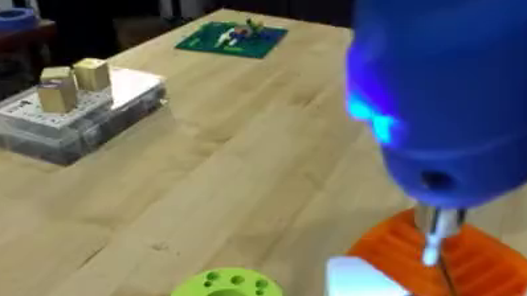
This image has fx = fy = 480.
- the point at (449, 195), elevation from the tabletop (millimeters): 236
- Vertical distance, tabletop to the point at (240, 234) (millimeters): 0
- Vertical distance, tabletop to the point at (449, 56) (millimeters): 265
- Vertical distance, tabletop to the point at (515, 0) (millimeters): 273
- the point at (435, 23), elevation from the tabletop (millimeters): 269
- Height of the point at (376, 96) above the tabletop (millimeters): 255
